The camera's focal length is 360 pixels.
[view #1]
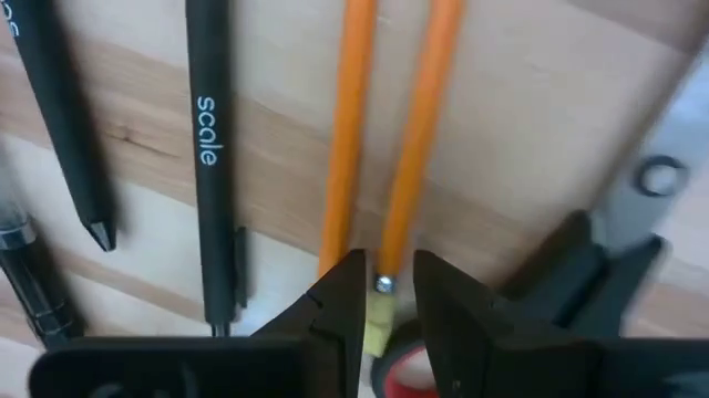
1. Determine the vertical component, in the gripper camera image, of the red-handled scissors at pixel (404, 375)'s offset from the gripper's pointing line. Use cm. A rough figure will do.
Down: 5cm
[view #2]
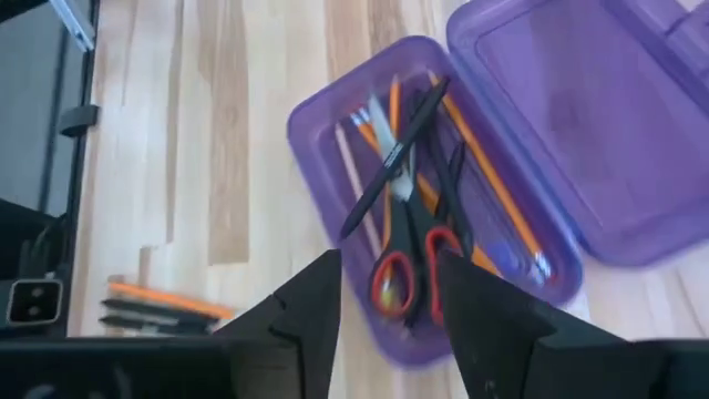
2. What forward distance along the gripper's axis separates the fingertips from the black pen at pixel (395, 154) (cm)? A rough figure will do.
17cm
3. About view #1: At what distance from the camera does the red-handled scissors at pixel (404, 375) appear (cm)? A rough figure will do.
13cm
